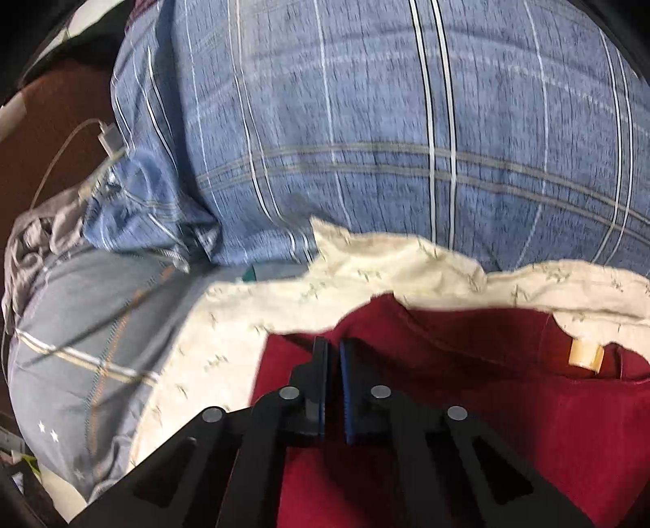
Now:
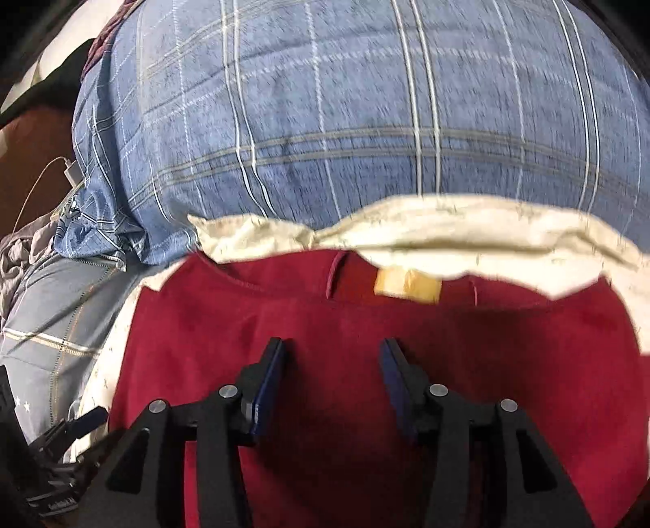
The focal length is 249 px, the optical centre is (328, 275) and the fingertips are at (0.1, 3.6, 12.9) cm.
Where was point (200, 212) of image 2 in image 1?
[342, 220]
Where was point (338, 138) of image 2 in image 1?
[558, 185]
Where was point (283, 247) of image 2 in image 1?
[454, 286]
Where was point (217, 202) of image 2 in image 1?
[369, 210]
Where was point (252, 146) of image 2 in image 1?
[452, 153]
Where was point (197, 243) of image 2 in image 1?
[308, 252]
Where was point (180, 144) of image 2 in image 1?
[314, 115]
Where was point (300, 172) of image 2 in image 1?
[507, 208]
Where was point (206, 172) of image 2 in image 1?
[365, 166]
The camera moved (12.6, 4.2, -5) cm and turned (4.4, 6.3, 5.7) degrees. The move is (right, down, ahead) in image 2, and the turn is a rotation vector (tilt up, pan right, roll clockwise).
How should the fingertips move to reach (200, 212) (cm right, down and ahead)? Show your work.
Same point in image 1: (342, 220)
Lens distortion: too large to triangulate
Estimated depth ≈ 24.7 cm
Right of the camera ≈ -14.5 cm
Down from the camera ≈ -7.2 cm
Offset = (right, down, depth) − fingertips = (-14.5, -7.2, 24.7) − (0.1, 3.6, 12.9) = (-14.6, -10.8, 11.8) cm
Would the fingertips close on that exact spot? no
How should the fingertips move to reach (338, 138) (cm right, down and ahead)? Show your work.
Same point in image 1: (558, 185)
Lens distortion: too large to triangulate
Estimated depth ≈ 17.4 cm
Right of the camera ≈ 0.8 cm
Down from the camera ≈ -10.7 cm
Offset = (right, down, depth) − fingertips = (0.8, -10.7, 17.4) − (0.1, 3.6, 12.9) = (0.7, -14.3, 4.5) cm
Would the fingertips close on that exact spot? no
